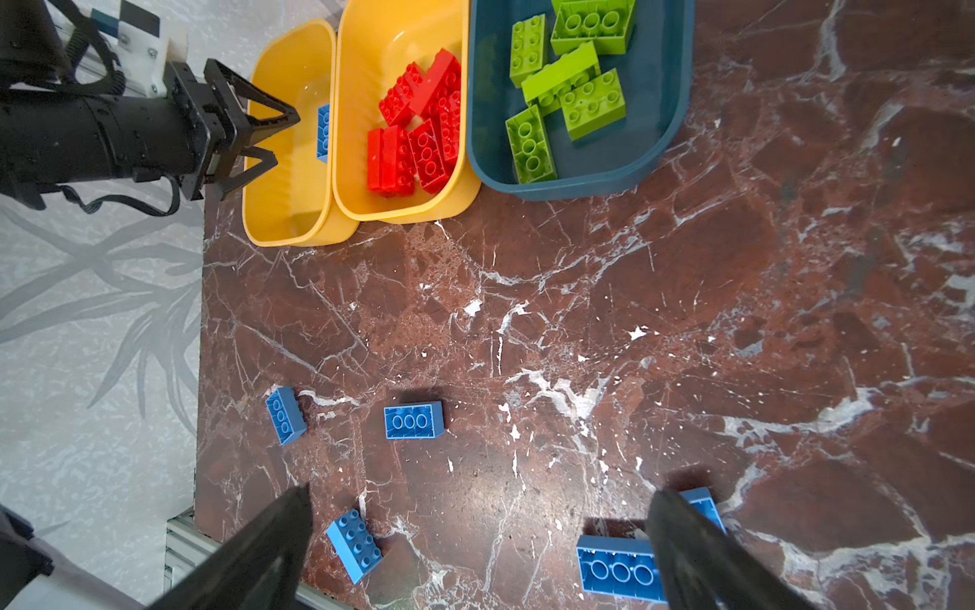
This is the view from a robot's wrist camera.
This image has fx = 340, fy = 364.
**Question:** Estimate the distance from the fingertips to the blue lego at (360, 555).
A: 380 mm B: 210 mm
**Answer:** A

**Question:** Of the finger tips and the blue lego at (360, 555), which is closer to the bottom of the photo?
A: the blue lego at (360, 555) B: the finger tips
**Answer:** A

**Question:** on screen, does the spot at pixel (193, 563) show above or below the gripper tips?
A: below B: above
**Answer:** A

